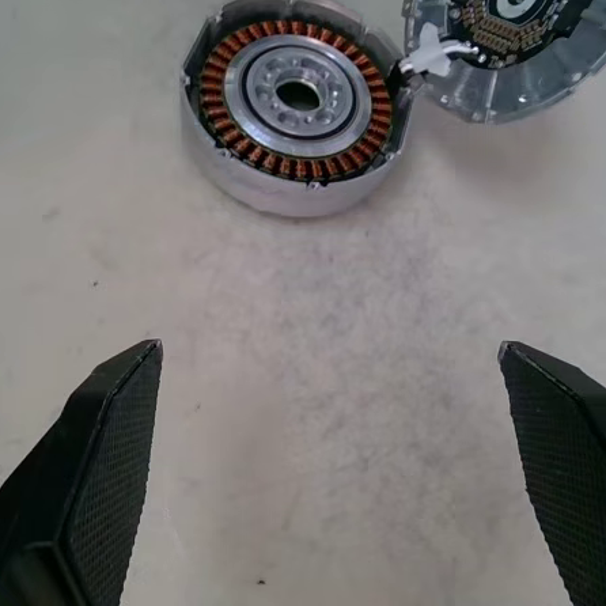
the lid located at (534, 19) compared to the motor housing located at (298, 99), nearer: the lid
